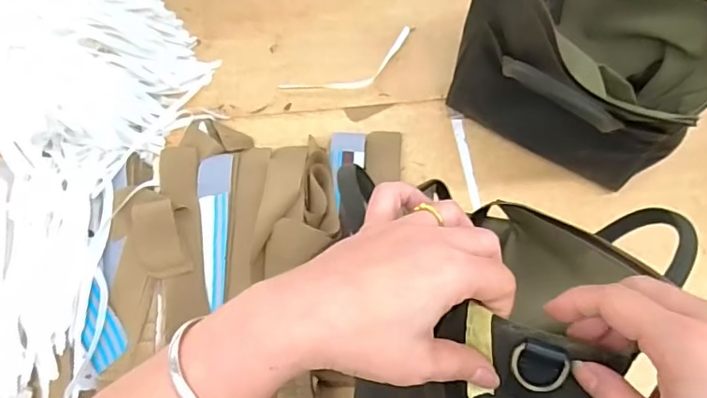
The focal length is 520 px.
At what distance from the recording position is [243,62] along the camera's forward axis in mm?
703

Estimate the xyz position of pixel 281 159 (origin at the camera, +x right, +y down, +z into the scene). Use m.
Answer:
(-0.083, -0.046, 0.605)

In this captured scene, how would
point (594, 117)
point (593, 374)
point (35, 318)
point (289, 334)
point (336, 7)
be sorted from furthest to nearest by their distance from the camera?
point (336, 7), point (35, 318), point (594, 117), point (593, 374), point (289, 334)

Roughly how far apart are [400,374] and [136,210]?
0.396m

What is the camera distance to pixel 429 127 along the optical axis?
66.2 cm

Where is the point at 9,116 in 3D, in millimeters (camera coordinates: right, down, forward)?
(-364, -88, 553)

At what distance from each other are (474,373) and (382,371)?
58 millimetres

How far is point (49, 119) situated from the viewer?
57.3 centimetres

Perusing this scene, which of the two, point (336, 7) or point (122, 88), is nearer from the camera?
point (122, 88)

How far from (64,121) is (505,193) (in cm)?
51.5

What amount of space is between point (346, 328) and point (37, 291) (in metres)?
0.439

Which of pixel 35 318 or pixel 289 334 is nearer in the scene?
pixel 289 334

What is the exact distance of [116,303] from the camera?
0.524 meters

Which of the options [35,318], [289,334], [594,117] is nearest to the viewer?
[289,334]

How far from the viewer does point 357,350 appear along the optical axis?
9.30 inches

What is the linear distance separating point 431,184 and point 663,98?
0.263 meters

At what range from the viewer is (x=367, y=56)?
0.705 meters

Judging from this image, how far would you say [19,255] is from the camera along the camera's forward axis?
0.566 m

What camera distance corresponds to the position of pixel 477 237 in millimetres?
274

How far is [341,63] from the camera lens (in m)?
0.699

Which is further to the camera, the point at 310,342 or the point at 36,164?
the point at 36,164

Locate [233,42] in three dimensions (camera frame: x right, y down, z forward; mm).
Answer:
(-165, -215, 715)

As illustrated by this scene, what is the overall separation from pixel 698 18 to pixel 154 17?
586 millimetres
